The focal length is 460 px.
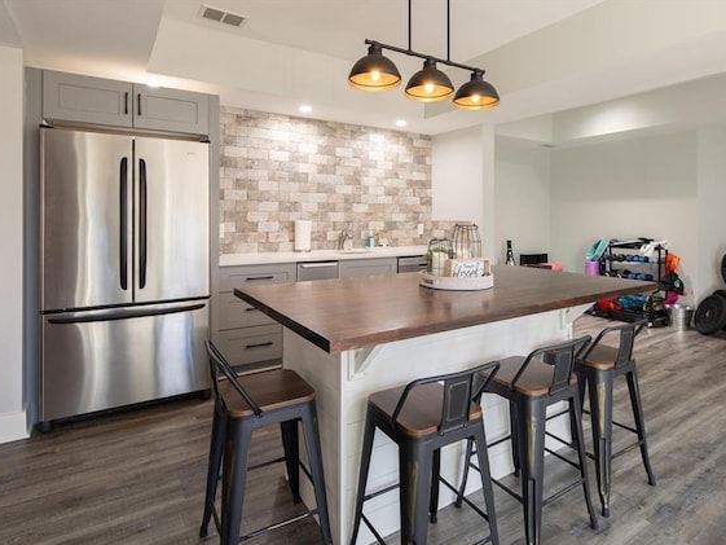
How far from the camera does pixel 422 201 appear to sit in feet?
19.1

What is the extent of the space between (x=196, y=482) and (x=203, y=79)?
9.74 ft

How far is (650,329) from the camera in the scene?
5.56 m

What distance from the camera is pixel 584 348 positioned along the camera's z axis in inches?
84.4

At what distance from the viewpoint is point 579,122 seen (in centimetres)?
622

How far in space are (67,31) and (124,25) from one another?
364mm

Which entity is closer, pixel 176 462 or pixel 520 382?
pixel 520 382

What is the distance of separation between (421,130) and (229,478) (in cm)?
474

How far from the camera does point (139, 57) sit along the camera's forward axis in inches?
126

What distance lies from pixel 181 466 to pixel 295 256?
2.14 meters

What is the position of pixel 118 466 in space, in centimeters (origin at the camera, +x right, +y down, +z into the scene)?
(-133, 106, 254)

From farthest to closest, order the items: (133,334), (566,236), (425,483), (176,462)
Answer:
(566,236) → (133,334) → (176,462) → (425,483)

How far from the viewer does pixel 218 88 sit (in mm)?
3887

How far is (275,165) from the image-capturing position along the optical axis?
4.74 metres

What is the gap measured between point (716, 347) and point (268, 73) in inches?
206

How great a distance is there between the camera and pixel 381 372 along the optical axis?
1.89m

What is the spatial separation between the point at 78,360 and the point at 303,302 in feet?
6.30

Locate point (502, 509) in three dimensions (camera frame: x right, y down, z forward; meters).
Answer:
(0.65, 1.10, 2.11)

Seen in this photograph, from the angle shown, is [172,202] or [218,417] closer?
[218,417]

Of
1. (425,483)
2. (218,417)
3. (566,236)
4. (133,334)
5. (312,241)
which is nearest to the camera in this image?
(425,483)

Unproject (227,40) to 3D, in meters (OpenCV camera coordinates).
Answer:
(-1.11, -1.89, 3.78)

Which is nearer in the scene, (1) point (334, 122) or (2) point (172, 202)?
(2) point (172, 202)

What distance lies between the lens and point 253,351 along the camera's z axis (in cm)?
399
